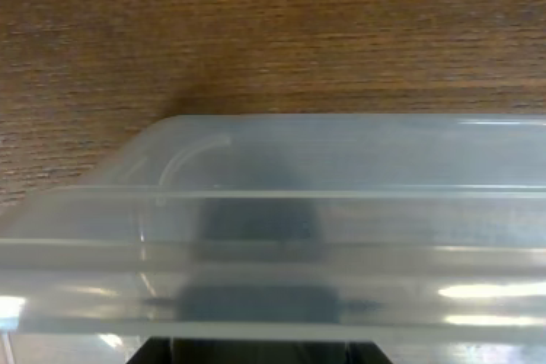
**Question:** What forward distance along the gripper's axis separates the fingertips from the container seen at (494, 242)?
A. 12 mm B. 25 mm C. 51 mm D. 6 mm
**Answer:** C

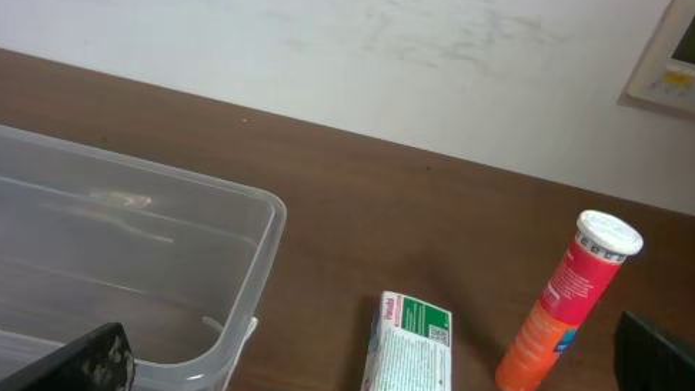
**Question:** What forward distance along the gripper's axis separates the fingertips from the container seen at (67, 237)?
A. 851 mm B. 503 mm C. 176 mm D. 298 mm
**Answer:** C

